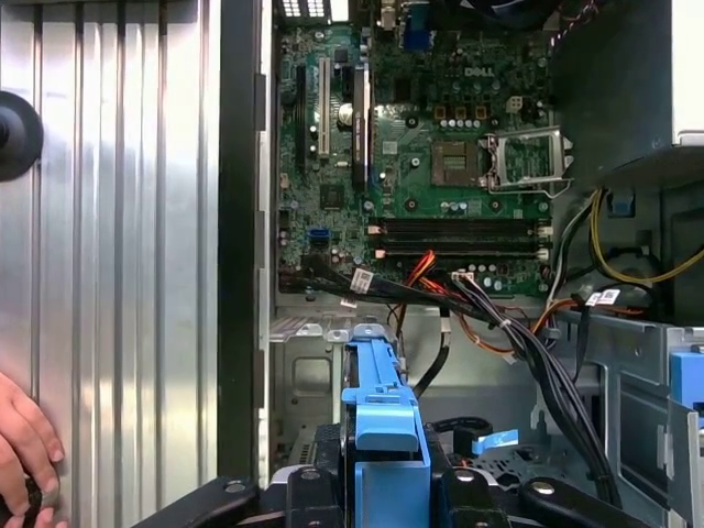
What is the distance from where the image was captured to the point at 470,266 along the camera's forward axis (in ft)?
1.250

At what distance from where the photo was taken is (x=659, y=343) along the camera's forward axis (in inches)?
9.93

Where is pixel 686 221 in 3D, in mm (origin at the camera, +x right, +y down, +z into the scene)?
(289, -40, 370)

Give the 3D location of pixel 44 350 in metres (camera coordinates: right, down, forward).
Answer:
(-0.288, 0.077, 0.407)

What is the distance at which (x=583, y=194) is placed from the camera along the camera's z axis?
0.398m

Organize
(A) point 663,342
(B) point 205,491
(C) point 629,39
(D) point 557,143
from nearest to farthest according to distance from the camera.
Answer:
(B) point 205,491 < (A) point 663,342 < (C) point 629,39 < (D) point 557,143

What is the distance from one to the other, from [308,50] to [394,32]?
7.8cm

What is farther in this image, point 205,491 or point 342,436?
point 342,436

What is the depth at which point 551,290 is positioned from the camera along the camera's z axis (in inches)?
14.88

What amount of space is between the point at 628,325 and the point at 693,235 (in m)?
0.156

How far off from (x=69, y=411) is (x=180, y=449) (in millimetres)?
111

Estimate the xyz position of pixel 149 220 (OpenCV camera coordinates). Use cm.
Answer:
(-18.8, -4.5, 40.7)

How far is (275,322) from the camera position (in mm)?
348

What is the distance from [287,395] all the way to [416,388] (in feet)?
0.391

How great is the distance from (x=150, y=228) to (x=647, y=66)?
40.9 cm

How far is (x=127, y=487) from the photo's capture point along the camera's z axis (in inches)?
15.98

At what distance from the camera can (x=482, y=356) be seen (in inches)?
15.98

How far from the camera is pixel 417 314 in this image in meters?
0.405

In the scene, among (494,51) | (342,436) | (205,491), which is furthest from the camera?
(494,51)

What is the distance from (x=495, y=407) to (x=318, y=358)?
0.171 metres

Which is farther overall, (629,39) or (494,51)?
(494,51)

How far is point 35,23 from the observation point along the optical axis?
41.2cm
